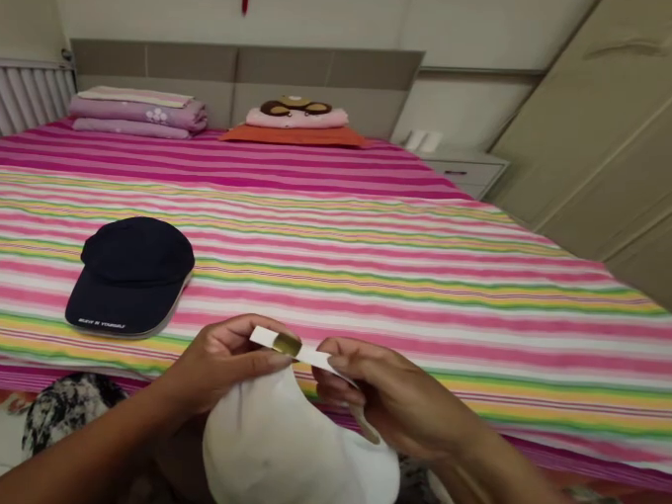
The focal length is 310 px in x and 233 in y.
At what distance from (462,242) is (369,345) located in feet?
2.147

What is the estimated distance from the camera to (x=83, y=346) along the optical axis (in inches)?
13.57

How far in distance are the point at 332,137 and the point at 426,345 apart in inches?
56.76

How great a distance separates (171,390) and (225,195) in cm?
77.7

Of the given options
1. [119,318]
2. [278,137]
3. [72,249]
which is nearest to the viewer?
[119,318]

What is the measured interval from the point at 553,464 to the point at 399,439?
0.567 meters

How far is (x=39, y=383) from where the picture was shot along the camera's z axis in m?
0.425

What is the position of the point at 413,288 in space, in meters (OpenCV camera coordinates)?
(0.125, 0.087, 0.652)

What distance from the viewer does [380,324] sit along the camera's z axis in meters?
0.538

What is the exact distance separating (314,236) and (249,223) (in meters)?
0.161

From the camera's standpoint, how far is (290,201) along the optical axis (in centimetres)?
93.0

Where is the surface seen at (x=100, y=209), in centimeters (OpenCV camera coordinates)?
(-56.0, -14.4, 62.2)

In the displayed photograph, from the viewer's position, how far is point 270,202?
2.910 ft

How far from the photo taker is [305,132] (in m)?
1.584

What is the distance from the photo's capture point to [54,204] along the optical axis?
1.936 ft

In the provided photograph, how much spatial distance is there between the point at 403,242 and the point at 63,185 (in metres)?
0.948

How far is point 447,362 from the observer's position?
522mm

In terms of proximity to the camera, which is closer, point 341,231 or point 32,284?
point 32,284

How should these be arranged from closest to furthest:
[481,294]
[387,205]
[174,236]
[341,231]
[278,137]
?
[174,236], [481,294], [341,231], [387,205], [278,137]

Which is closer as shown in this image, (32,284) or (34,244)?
(32,284)

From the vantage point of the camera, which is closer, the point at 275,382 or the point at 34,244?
the point at 275,382

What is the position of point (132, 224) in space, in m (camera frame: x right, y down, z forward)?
(-0.295, -0.057, 0.396)

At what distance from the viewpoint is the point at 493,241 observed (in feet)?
2.972
